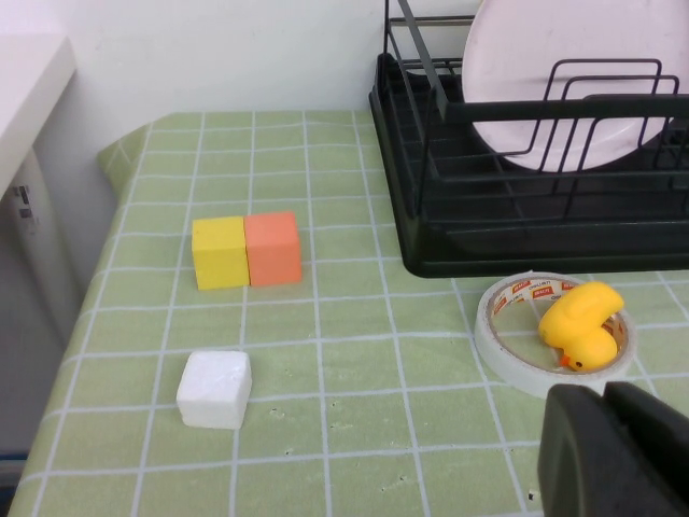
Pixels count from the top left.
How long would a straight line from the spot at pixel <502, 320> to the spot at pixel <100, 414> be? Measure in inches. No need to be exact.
10 inches.

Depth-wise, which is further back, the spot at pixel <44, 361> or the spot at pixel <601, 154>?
The spot at pixel <44, 361>.

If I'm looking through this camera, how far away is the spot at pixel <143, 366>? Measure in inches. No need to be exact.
16 inches.

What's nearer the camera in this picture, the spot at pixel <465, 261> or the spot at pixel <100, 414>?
The spot at pixel <100, 414>.

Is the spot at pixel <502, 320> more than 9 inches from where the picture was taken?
Yes.

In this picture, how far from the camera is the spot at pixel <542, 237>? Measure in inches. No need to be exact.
18 inches.

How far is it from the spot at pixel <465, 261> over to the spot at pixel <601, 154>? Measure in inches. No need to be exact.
7 inches.

